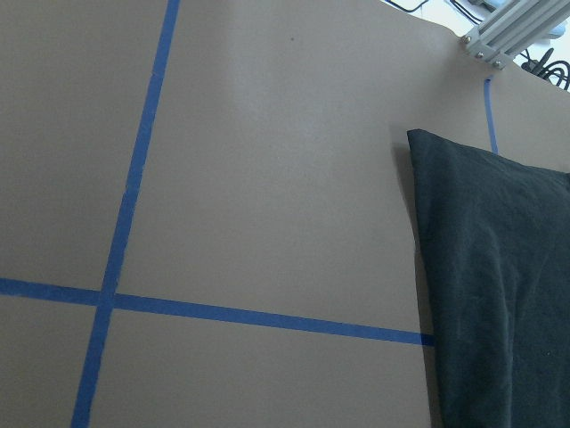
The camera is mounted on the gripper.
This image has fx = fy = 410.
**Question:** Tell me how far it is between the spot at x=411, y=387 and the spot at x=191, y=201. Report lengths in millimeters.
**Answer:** about 239 mm

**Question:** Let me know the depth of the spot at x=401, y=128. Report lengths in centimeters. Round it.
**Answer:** about 45 cm

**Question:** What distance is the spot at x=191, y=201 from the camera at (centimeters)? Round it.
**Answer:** about 32 cm

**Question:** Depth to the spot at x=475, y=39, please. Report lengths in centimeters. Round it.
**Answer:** about 53 cm

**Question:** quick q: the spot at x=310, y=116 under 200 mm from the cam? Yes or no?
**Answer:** no

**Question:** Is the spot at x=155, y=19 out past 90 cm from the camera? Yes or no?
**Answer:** no

